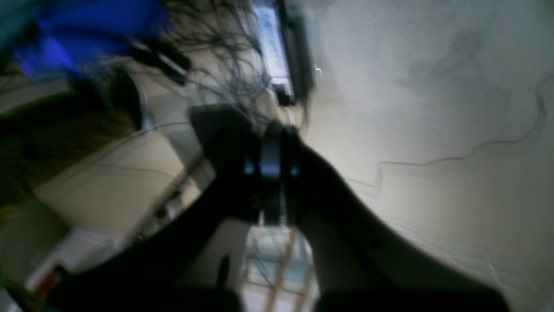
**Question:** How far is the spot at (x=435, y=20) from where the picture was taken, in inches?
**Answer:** 7.3 in

